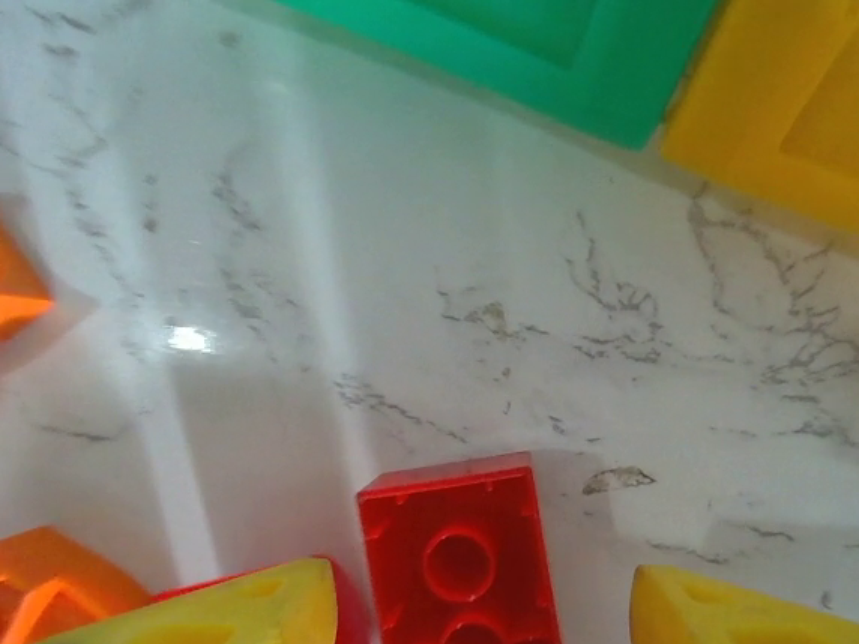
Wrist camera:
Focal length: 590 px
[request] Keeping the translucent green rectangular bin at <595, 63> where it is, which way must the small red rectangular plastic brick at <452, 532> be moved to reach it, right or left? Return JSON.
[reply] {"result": "right"}
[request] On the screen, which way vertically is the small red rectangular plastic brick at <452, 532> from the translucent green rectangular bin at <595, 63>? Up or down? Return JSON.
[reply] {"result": "down"}
